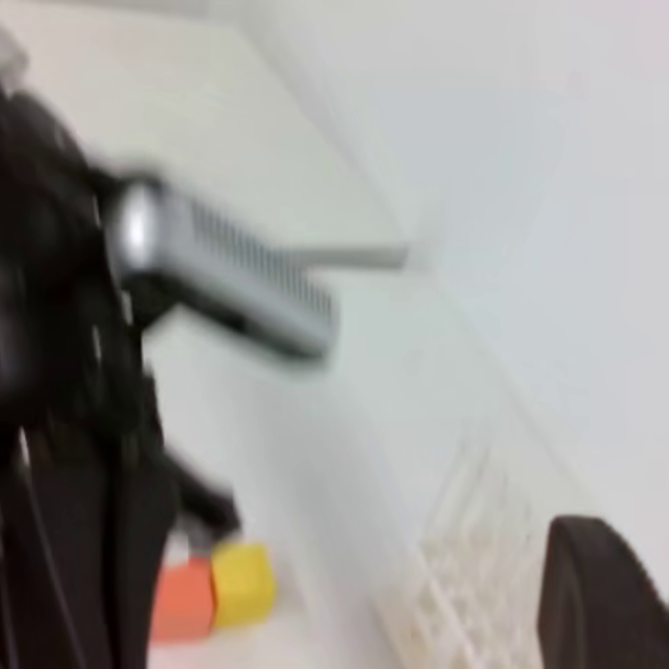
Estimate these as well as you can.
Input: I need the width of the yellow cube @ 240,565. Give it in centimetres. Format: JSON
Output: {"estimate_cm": 3.8}
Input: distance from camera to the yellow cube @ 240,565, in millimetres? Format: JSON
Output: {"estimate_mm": 528}
